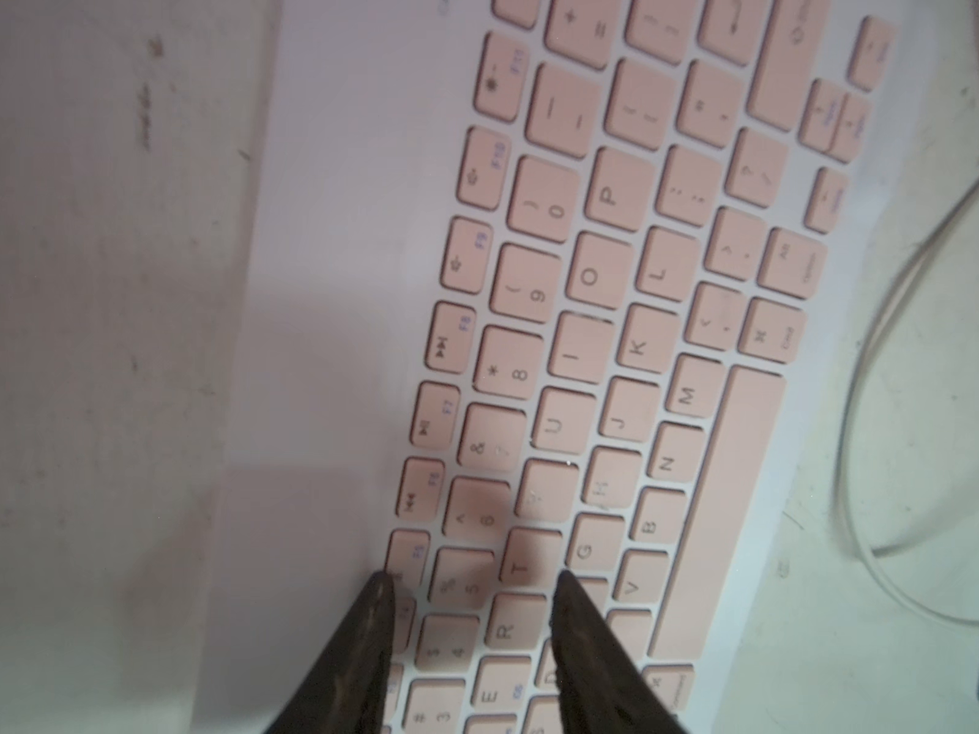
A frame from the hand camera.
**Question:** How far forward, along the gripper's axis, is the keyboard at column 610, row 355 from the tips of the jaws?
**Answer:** 2.1 centimeters.

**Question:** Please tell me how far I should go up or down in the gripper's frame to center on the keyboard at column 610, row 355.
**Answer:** Up 4.7 centimeters.

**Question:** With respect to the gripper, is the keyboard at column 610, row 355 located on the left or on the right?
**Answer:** Right.

